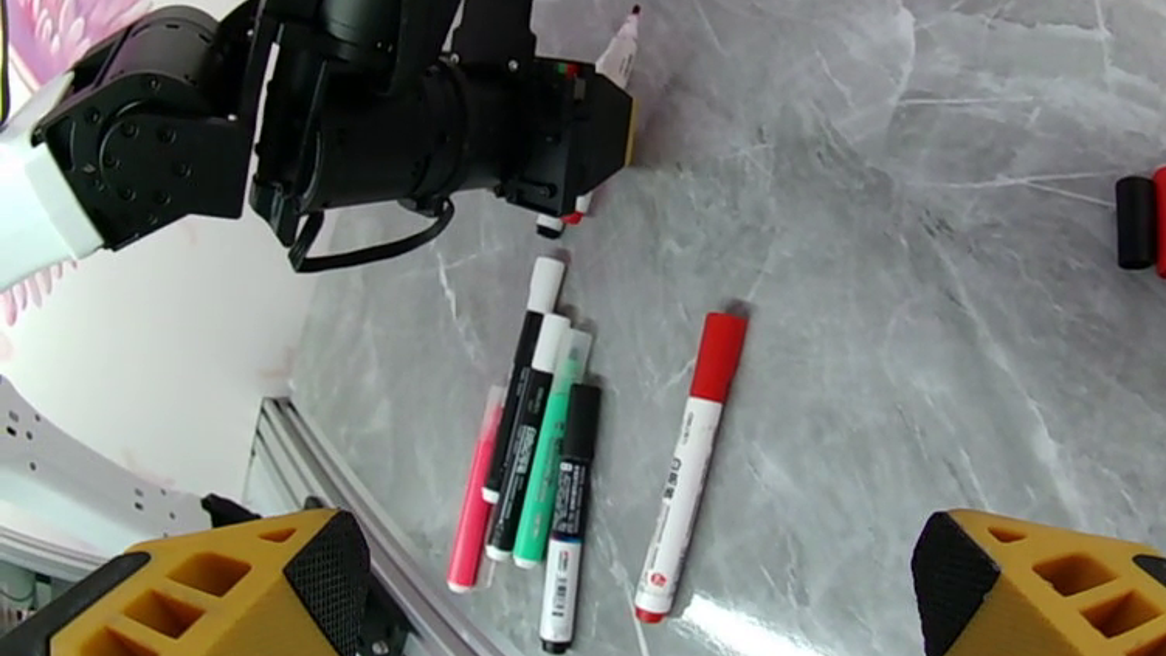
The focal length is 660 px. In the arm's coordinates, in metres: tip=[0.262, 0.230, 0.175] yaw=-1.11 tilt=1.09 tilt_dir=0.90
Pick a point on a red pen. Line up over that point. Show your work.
Red pen: at (689, 472)
Spot straight below the gripper: (932, 517)
Error right in the picture ≈ -0.101 m
Error up in the picture ≈ 0.030 m
Picture right, in the arm's axes = (cos(yaw), sin(yaw)) = (cos(-1.11), sin(-1.11)) = (0.445, -0.896)
Picture up, in the arm's axes = (-sin(yaw), cos(yaw)) = (0.896, 0.445)
Move = error right × picture right + error up × picture up = -0.101 × (0.445, -0.896) + 0.030 × (0.896, 0.445) = (-0.018, 0.104) m
Target = tip + move = (0.262, 0.230) + (-0.018, 0.104) = (0.244, 0.334) m
Length of the move = √((-0.018)² + 0.104²) = 0.106 m
Lined up before the move (within 0.02 m)? 0.106 ≥ 0.02, so no
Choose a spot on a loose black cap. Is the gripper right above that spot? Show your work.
Loose black cap: at (1135, 220)
Spot straight below the gripper: (932, 517)
Error right in the picture ≈ 0.098 m
Error up in the picture ≈ 0.084 m
Picture right, in the arm's axes = (cos(yaw), sin(yaw)) = (cos(-1.11), sin(-1.11)) = (0.445, -0.896)
Picture up, in the arm's axes = (-sin(yaw), cos(yaw)) = (0.896, 0.445)
Move = error right × picture right + error up × picture up = 0.098 × (0.445, -0.896) + 0.084 × (0.896, 0.445) = (0.119, -0.050) m
Target = tip + move = (0.262, 0.230) + (0.119, -0.050) = (0.381, 0.180) m
Length of the move = √(0.119² + (-0.050)²) = 0.129 m
Lined up (within 0.02 m)? 0.129 ≥ 0.02, so no
